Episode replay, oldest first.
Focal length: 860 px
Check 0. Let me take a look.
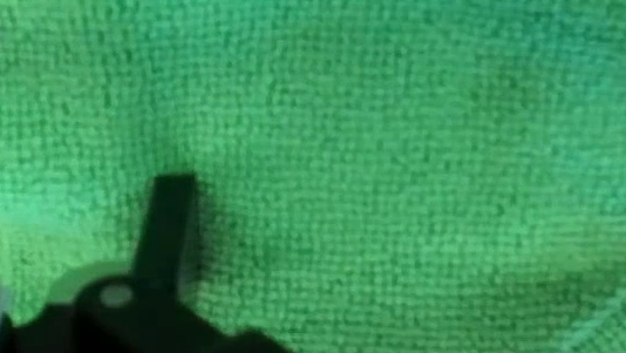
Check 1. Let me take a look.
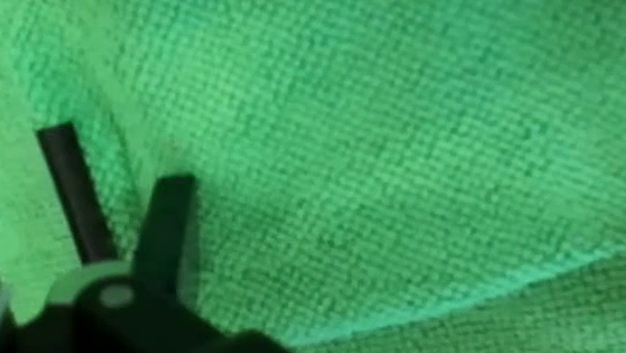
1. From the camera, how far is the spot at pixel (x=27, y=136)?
About 16.2 cm.
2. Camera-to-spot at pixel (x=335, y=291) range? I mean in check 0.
About 16.3 cm.
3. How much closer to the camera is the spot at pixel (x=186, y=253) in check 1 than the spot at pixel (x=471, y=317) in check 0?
2.5 cm.
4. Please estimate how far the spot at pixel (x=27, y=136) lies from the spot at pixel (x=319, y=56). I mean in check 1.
About 5.8 cm.
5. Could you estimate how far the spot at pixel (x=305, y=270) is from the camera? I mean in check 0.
About 16.2 cm.
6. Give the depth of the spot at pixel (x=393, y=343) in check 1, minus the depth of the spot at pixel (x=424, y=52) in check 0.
2.6 cm.
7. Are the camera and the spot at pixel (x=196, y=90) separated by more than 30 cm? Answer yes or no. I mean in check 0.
No.
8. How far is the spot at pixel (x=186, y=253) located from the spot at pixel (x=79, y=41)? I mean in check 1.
About 4.6 cm.
